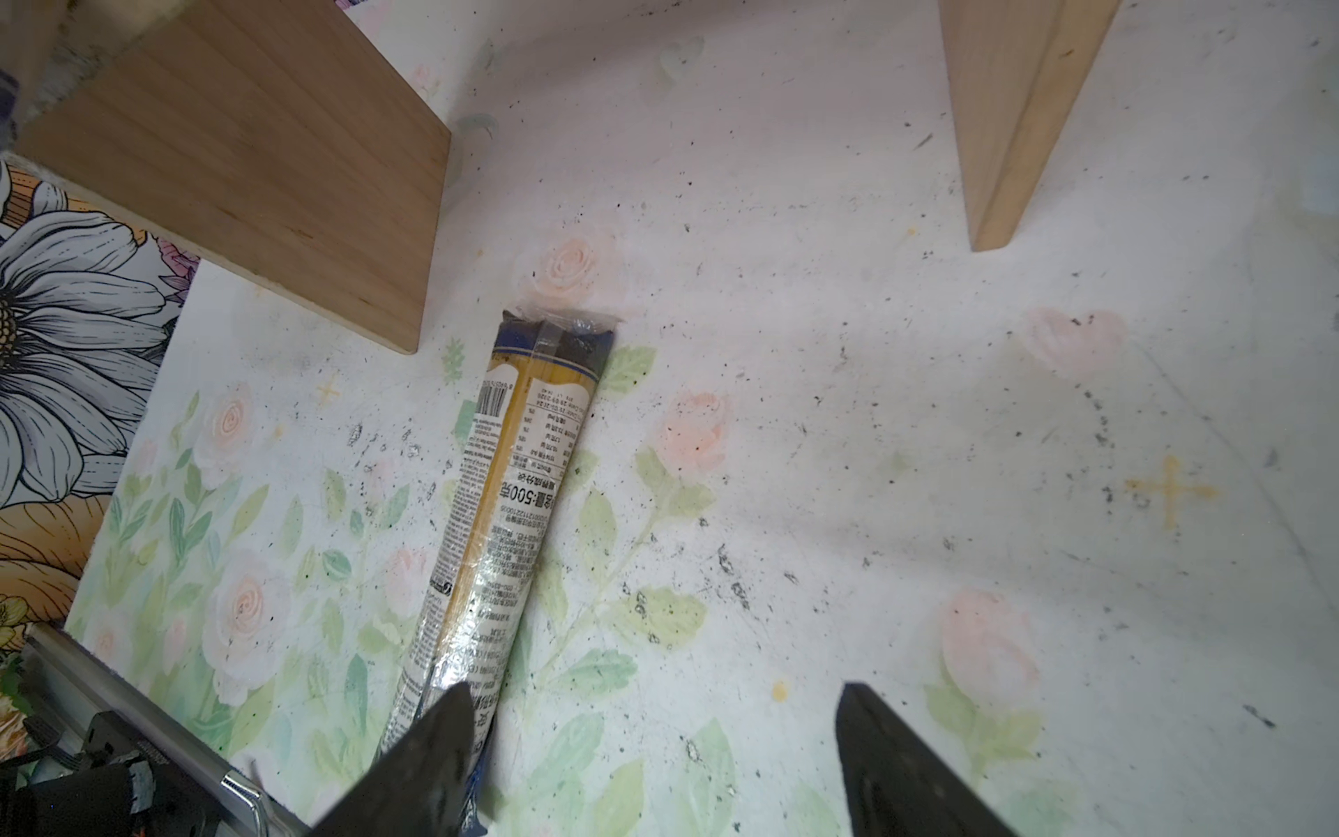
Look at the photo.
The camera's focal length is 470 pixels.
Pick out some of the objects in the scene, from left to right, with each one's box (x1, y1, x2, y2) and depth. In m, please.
- wooden board: [16, 0, 450, 352]; 0.282 m
- noodle packet: [379, 310, 614, 769]; 0.273 m
- wooden board: [939, 0, 1119, 250]; 0.160 m

